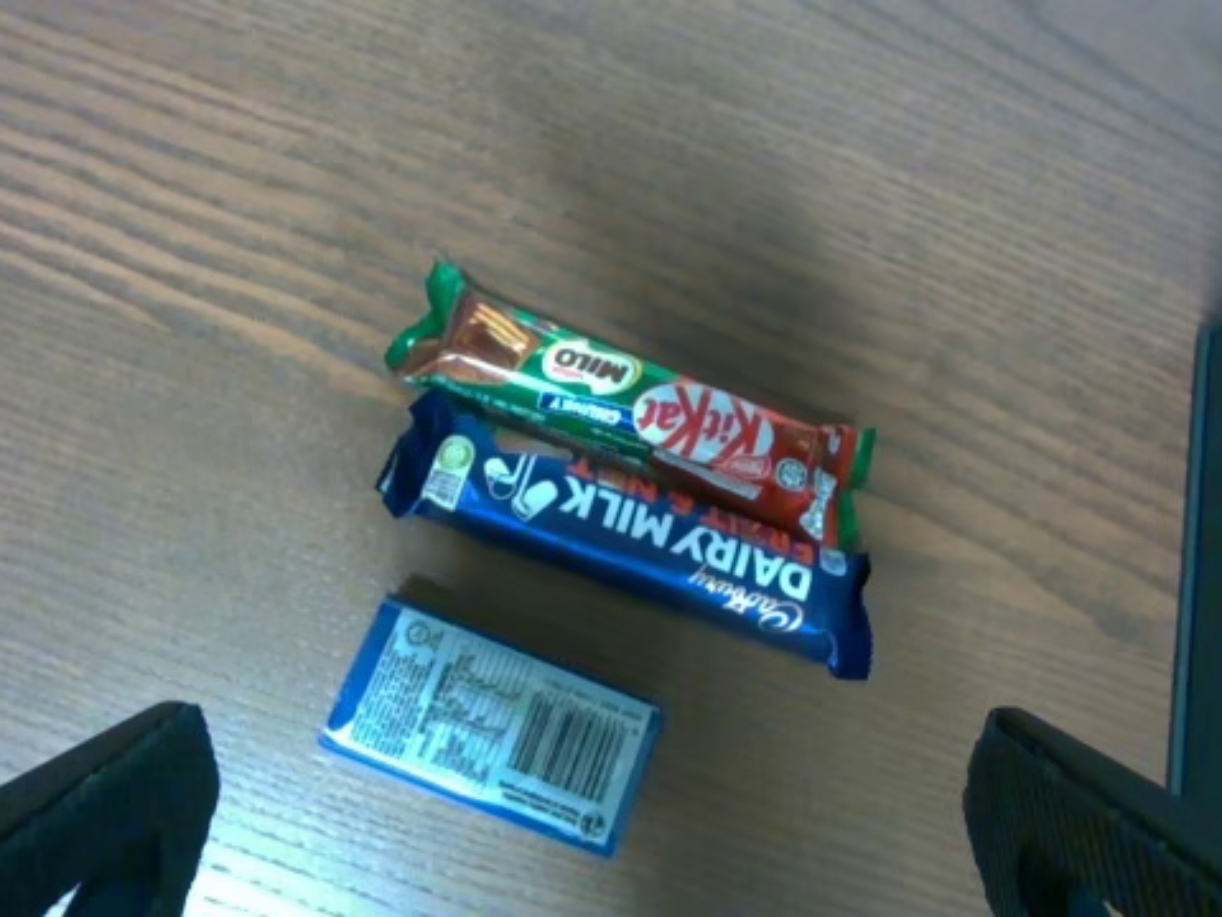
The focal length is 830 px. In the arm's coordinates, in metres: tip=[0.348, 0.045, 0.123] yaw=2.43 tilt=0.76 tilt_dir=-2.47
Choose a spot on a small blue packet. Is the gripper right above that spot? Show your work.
Small blue packet: at (462, 714)
Spot straight below the gripper: (498, 724)
Error right in the image ≈ -0.009 m
Error up in the image ≈ 0.001 m
Image right, in the arm's axes = (cos(yaw), sin(yaw)) = (cos(2.43), sin(2.43)) = (-0.757, 0.653)
Image up, in the arm's axes = (-sin(yaw), cos(yaw)) = (-0.653, -0.757)
Move = error right * image right + error up * image up = -0.009 * (-0.757, 0.653) + 0.001 * (-0.653, -0.757) = (0.006, -0.007) m
New position = tip + move = (0.348, 0.045) + (0.006, -0.007) = (0.354, 0.038) m
Length of the move = sqrt(0.006^2 + (-0.007)^2) = 0.009 m
Lined up (within 0.02 m)? 0.009 < 0.02, so yes
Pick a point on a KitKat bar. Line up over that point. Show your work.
KitKat bar: at (772, 467)
Spot straight below the gripper: (498, 724)
Error right in the image ≈ 0.073 m
Error up in the image ≈ 0.068 m
Image right, in the arm's axes = (cos(yaw), sin(yaw)) = (cos(2.43), sin(2.43)) = (-0.757, 0.653)
Image up, in the arm's axes = (-sin(yaw), cos(yaw)) = (-0.653, -0.757)
Move = error right * image right + error up * image up = 0.073 * (-0.757, 0.653) + 0.068 * (-0.653, -0.757) = (-0.100, -0.004) m
New position = tip + move = (0.348, 0.045) + (-0.100, -0.004) = (0.248, 0.041) m
Length of the move = sqrt((-0.100)^2 + (-0.004)^2) = 0.100 m
Lined up already (within 0.02 m)? 0.100 >= 0.02, so no
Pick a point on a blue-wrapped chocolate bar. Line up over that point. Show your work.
Blue-wrapped chocolate bar: at (591, 518)
Spot straight below the gripper: (498, 724)
Error right in the image ≈ 0.023 m
Error up in the image ≈ 0.053 m
Image right, in the arm's axes = (cos(yaw), sin(yaw)) = (cos(2.43), sin(2.43)) = (-0.757, 0.653)
Image up, in the arm's axes = (-sin(yaw), cos(yaw)) = (-0.653, -0.757)
Move = error right * image right + error up * image up = 0.023 * (-0.757, 0.653) + 0.053 * (-0.653, -0.757) = (-0.052, -0.025) m
New position = tip + move = (0.348, 0.045) + (-0.052, -0.025) = (0.296, 0.020) m
Length of the move = sqrt((-0.052)^2 + (-0.025)^2) = 0.058 m
Lined up already (within 0.02 m)? 0.058 >= 0.02, so no
